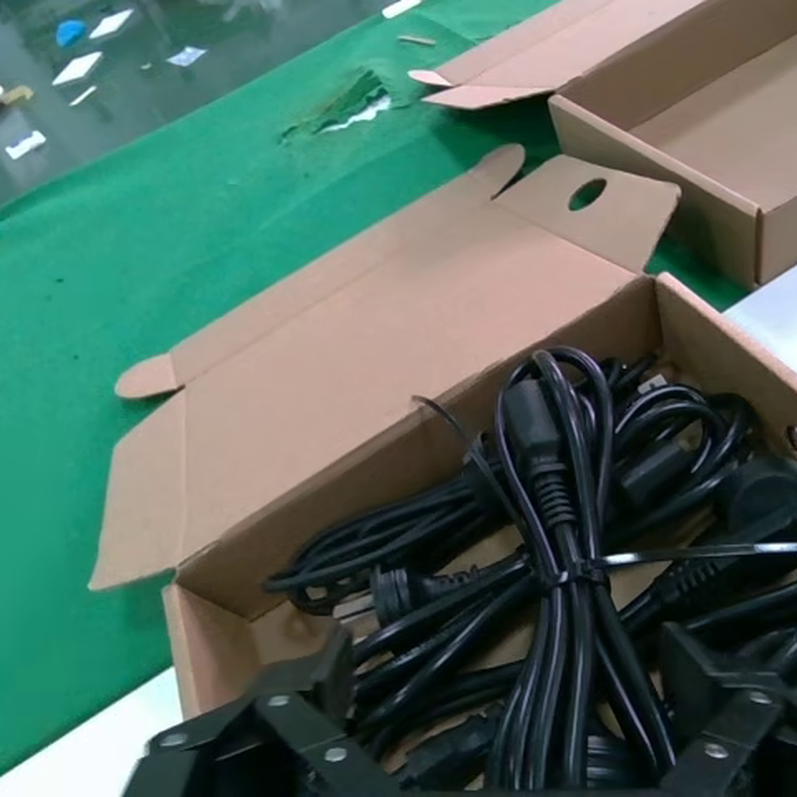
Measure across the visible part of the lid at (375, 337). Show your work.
Physical span ≈ 32.5 cm
Edges: (107, 497), (642, 178)
Apparent span = √((642 − 107)² + (497 − 178)²) = 623 px
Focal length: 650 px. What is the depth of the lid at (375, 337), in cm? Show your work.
Depth = focal length × physical span / apparent span = 650 × 32.5 / 623 = 33.9 cm
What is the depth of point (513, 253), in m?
0.35
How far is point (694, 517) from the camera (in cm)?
25.4
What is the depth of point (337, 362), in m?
0.34
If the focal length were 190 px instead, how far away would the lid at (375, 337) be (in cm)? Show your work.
Depth = focal length × physical span / apparent span = 190 × 32.5 / 623 = 9.9 cm
